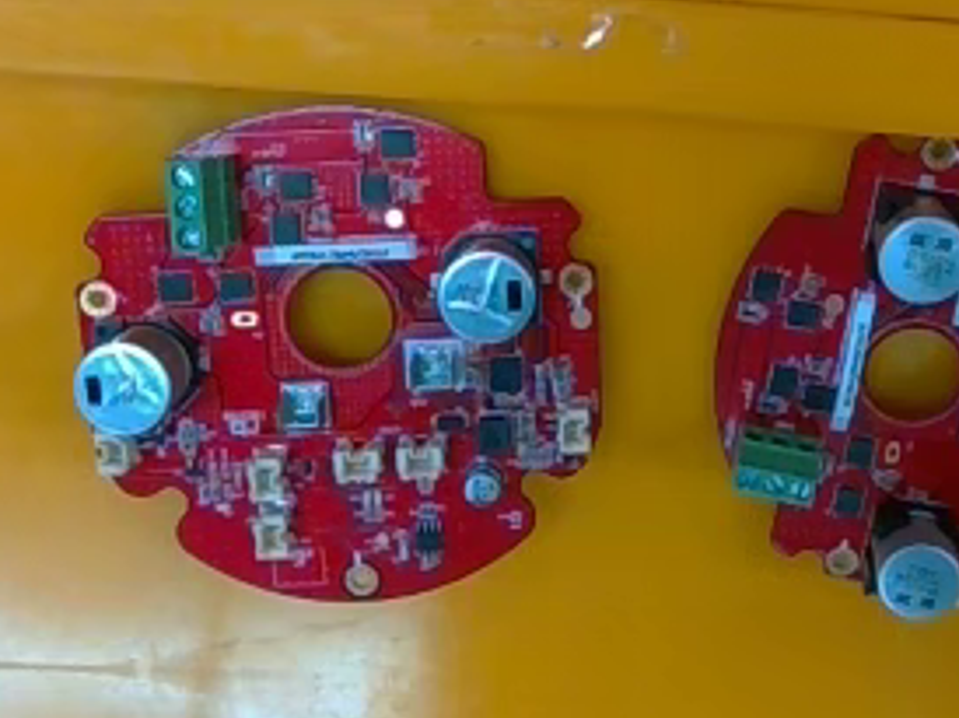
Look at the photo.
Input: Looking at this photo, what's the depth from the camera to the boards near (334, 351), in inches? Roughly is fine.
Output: 10
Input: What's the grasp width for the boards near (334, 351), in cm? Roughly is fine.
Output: 9
